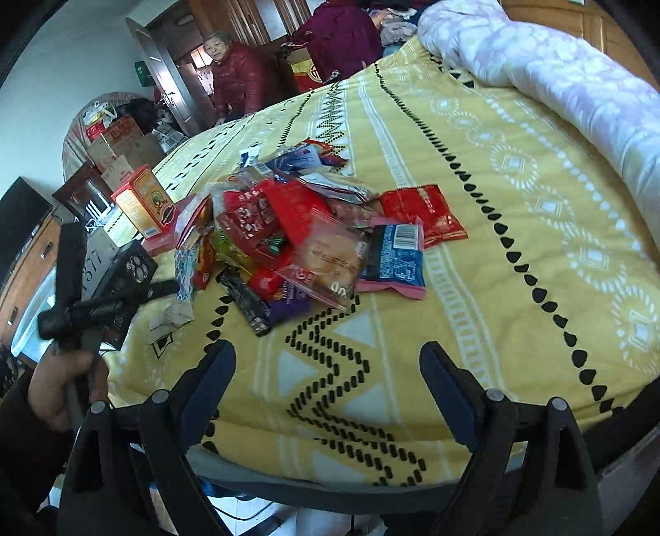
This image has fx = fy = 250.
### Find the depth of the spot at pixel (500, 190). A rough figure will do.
It's about 26 centimeters away.

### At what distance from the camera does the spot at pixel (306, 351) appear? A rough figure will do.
The camera is 21 centimeters from the spot at pixel (306, 351).

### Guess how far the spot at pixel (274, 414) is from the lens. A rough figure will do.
18 centimeters from the camera.

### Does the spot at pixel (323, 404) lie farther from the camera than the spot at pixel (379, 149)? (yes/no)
No

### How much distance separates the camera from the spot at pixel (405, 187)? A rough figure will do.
The camera is 30 centimeters from the spot at pixel (405, 187).

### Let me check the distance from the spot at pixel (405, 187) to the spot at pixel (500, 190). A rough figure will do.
Roughly 13 centimeters in a straight line.

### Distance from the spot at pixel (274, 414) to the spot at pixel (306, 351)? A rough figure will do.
I'd say 6 centimeters.

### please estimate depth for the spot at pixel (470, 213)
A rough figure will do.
26 centimeters.

